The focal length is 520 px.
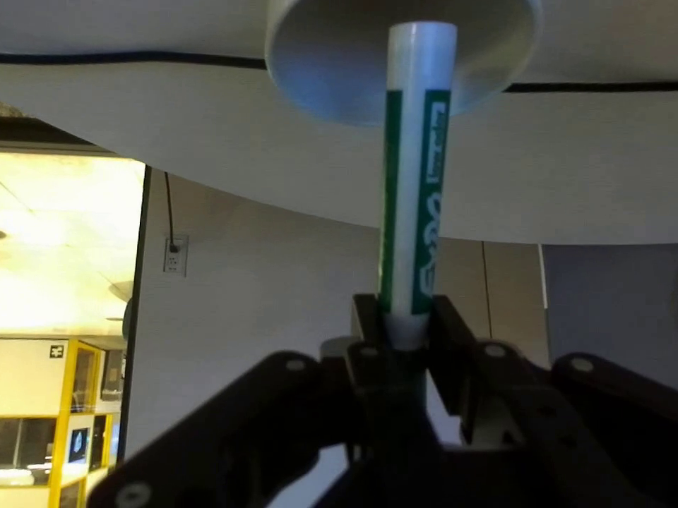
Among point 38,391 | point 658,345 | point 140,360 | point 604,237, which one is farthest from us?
point 38,391

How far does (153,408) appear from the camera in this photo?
1.509 m

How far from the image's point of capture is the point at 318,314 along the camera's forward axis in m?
1.645

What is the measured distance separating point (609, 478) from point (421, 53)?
0.330ft

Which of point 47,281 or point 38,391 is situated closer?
point 47,281

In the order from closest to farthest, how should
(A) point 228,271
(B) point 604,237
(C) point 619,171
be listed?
(C) point 619,171, (B) point 604,237, (A) point 228,271

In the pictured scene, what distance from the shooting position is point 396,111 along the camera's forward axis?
13.8cm

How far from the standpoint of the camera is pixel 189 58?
31.7 centimetres

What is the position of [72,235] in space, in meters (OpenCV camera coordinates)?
(-1.430, -0.100, 2.698)

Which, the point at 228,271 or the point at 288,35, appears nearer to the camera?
the point at 288,35

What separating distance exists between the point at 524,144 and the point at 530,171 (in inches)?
2.25

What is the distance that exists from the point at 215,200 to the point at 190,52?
1453mm

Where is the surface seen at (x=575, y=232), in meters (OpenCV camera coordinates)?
(0.300, -0.027, 0.679)

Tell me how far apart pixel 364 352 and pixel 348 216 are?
48.8 cm

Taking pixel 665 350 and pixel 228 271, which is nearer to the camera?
pixel 665 350

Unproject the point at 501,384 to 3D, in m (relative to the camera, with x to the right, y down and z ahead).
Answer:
(0.034, 0.028, 0.112)

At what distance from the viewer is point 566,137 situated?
434 mm

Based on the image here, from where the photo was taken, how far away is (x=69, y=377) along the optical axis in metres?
4.054

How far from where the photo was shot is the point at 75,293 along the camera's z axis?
396.1 cm

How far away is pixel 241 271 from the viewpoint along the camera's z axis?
1.674m

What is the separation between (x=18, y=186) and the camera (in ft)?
6.879

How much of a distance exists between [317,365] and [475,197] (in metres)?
0.465

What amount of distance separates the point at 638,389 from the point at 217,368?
1548mm
